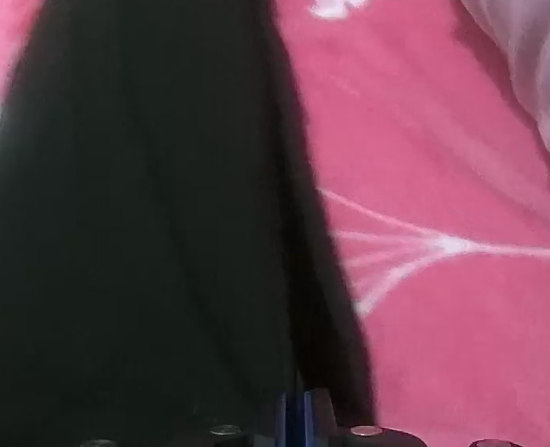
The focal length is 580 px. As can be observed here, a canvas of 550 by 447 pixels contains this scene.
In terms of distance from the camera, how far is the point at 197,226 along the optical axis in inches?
9.18

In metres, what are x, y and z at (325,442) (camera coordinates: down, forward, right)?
(0.038, 0.096, 0.009)

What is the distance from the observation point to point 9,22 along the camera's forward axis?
0.525 meters

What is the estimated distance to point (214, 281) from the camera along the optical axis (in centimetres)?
21.2

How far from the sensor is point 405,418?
200mm

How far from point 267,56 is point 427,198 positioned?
12.8 cm

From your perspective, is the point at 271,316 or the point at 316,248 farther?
the point at 316,248

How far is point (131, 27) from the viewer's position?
1.212 ft

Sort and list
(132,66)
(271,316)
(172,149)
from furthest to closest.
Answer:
(132,66) > (172,149) > (271,316)

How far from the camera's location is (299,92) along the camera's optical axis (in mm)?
295

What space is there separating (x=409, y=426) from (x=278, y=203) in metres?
0.107

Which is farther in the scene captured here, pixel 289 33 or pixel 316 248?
pixel 289 33

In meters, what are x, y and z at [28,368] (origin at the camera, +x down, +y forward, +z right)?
(0.058, 0.222, -0.102)

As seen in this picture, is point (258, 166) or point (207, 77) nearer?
point (258, 166)

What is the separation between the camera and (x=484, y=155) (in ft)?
0.767

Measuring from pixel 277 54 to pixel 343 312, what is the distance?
0.524 ft

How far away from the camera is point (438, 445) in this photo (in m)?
0.191

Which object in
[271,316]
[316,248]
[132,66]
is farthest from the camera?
[132,66]

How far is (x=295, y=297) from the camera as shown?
0.208m

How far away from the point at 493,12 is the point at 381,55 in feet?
0.407

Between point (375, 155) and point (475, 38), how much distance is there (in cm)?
8.3

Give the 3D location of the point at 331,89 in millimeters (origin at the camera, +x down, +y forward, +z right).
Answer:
(-67, 287, 28)

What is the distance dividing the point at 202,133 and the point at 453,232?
0.132 m
